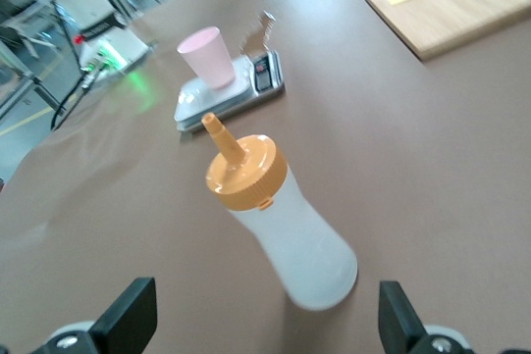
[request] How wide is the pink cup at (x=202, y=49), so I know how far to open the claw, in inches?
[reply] 2.7 inches
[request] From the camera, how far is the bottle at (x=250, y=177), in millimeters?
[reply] 237 millimeters
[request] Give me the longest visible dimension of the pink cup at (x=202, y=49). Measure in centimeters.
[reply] 10.1 centimeters
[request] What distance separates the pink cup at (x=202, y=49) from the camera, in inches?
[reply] 23.7 inches
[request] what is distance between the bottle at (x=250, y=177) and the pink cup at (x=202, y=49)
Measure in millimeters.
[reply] 424 millimeters
